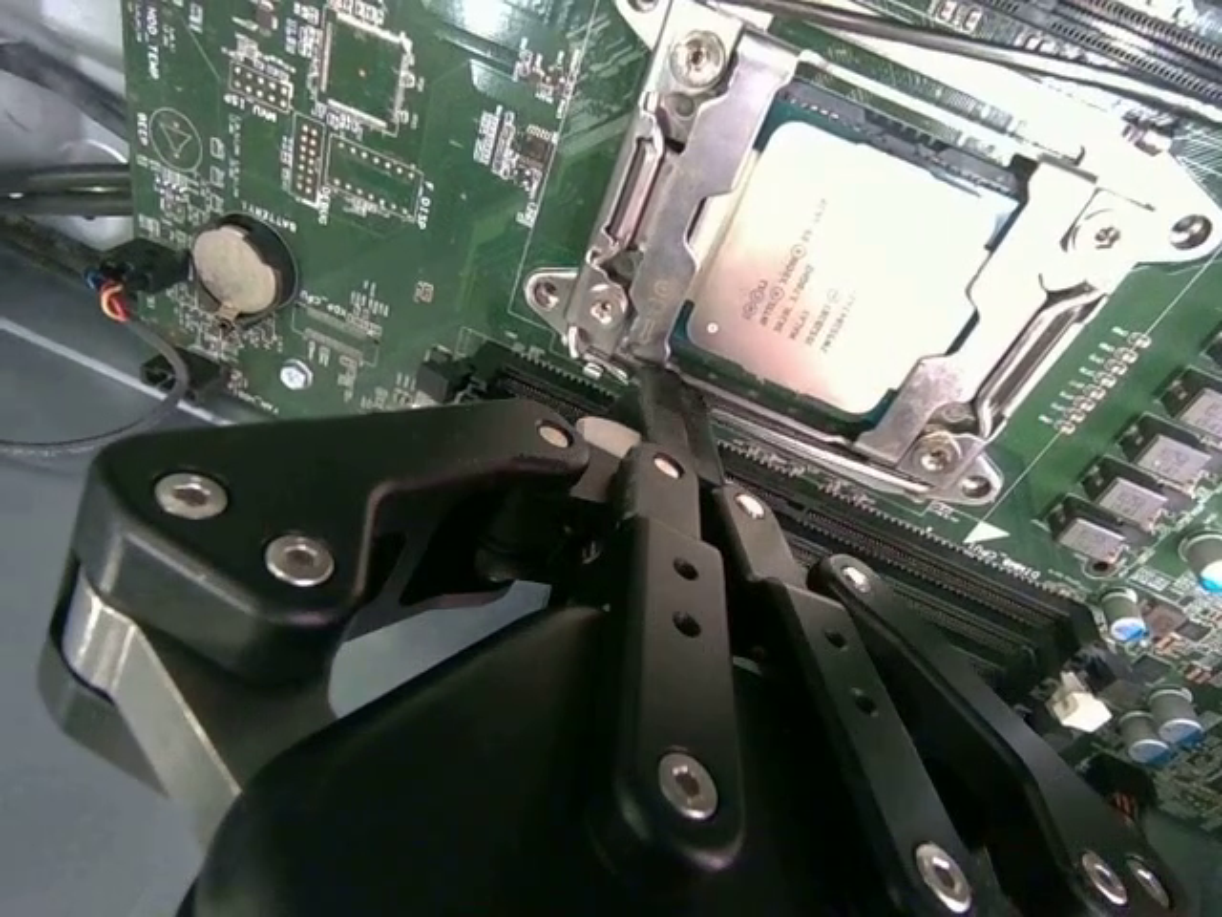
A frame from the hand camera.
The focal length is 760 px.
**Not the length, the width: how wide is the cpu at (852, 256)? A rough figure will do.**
about 4 cm

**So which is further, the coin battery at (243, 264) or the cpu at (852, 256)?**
the coin battery

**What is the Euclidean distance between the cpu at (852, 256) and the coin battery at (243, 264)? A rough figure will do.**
about 13 cm

